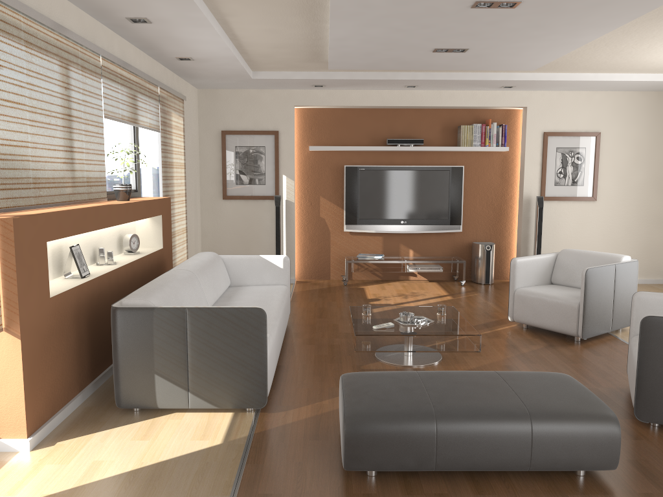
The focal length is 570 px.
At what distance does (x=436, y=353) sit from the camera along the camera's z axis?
458 centimetres

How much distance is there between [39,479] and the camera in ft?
8.78

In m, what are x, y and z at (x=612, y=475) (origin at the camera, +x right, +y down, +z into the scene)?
(1.34, 1.08, 2.73)

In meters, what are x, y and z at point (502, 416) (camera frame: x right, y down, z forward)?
(0.79, 0.77, 2.63)

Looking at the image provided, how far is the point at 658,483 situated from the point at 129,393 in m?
2.80

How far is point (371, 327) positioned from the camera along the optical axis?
4.25 metres

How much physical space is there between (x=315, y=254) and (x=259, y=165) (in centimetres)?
142

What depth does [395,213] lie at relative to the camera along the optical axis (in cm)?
770

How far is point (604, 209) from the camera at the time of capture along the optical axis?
7.56 metres

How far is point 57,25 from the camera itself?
3410mm

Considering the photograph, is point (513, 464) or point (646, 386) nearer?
point (513, 464)

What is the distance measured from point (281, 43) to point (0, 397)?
3622mm

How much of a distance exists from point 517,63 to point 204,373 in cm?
423

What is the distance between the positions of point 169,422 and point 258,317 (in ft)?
2.59

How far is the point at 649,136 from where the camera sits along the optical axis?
7.45 metres

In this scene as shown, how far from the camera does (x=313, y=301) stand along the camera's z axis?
257 inches

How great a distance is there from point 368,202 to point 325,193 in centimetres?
60

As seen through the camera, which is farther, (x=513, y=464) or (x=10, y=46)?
(x=10, y=46)

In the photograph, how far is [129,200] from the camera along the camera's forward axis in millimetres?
4802

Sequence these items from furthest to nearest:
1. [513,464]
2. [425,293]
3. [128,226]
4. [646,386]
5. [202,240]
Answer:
[202,240], [425,293], [128,226], [646,386], [513,464]

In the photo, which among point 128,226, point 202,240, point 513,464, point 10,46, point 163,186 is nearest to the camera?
point 513,464

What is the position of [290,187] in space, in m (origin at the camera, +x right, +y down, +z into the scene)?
(-0.54, -0.79, 7.49)
